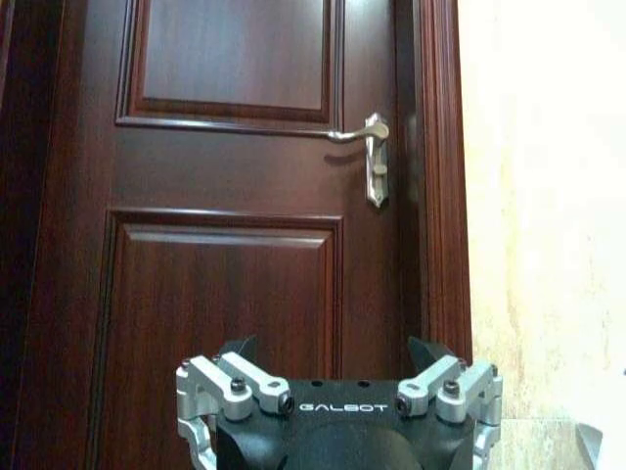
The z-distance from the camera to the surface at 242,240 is 608 millimetres.
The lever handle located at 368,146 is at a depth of 638 millimetres.
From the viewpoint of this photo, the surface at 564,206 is 555 millimetres away.
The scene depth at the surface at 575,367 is 521 millimetres.
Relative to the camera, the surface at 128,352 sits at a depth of 569 millimetres.
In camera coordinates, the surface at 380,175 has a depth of 630 millimetres.
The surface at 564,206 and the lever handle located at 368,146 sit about 356 millimetres from each other.
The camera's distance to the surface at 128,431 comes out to 557 millimetres.
